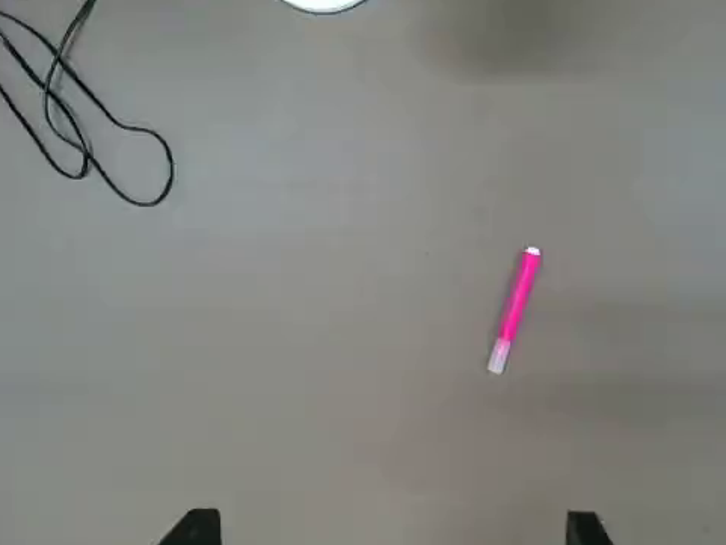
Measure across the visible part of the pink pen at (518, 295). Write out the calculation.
Real size ~ 13.3 cm
Edges: (494, 373), (534, 248)
Size in the image = sqrt((534 - 494)**2 + (373 - 248)**2) = 131 px
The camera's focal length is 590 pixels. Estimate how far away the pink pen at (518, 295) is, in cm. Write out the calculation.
Depth = focal length * real size / size in the image = 590 * 13.3 / 131 = 59.9 cm
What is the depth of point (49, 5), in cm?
57.1
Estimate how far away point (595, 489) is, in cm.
63.1
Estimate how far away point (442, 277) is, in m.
0.599
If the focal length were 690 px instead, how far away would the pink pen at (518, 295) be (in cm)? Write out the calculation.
Depth = focal length * real size / size in the image = 690 * 13.3 / 131 = 70.1 cm
